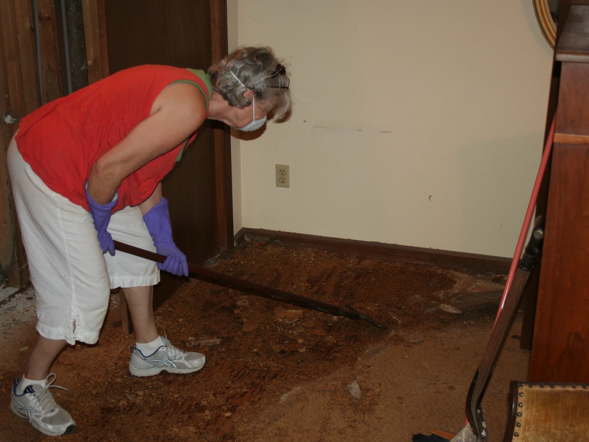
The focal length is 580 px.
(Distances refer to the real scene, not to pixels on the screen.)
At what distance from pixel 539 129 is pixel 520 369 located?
1.15m

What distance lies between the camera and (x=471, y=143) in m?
2.80

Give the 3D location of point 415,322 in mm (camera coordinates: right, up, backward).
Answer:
(519, -435, -2472)

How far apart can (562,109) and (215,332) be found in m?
1.63

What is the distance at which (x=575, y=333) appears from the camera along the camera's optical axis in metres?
1.31

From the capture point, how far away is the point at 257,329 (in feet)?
7.91

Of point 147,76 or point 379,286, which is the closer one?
point 147,76

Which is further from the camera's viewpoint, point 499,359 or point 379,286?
point 379,286

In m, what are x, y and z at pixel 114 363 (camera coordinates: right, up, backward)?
(-0.66, -0.53, -2.16)

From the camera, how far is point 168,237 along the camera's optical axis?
2007mm

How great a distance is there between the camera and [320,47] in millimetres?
2881

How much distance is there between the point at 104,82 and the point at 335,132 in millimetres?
1595

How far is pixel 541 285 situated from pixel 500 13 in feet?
5.58

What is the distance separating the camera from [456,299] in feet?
8.79

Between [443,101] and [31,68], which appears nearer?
[31,68]

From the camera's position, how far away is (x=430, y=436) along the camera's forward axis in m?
1.77

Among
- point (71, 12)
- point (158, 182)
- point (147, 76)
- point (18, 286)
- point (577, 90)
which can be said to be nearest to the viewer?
point (577, 90)

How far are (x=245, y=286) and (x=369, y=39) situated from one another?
1.38m

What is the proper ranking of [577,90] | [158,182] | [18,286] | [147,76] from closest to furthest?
1. [577,90]
2. [147,76]
3. [158,182]
4. [18,286]

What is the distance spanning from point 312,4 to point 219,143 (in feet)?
2.71

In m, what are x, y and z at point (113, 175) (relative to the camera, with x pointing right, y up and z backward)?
(-0.47, 0.12, -1.52)

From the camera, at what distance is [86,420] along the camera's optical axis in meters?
1.85

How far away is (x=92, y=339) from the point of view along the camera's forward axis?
169cm
